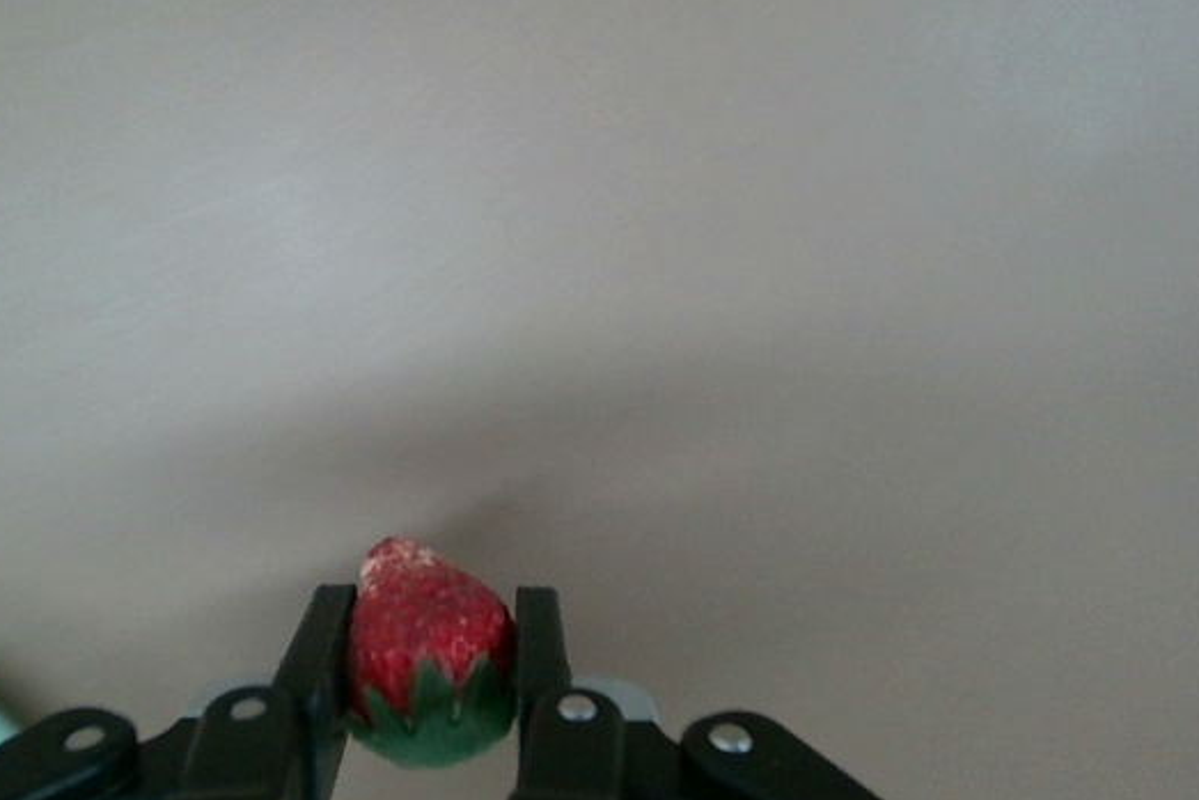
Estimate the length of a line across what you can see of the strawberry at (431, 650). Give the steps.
Actual size ≈ 3.5 cm
Edge pixels: (427, 767), (435, 554)
Size in pixels = √((435 - 427)² + (767 - 554)²) = 213 px
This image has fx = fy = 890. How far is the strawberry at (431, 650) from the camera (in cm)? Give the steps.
Depth = focal length · actual size / size in pixels = 890 · 3.5 / 213 = 14.6 cm
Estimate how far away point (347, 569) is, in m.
0.270
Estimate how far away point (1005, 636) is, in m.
0.294
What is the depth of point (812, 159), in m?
0.288
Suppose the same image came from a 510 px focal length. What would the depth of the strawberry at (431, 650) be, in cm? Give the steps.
Depth = focal length · actual size / size in pixels = 510 · 3.5 / 213 = 8.4 cm
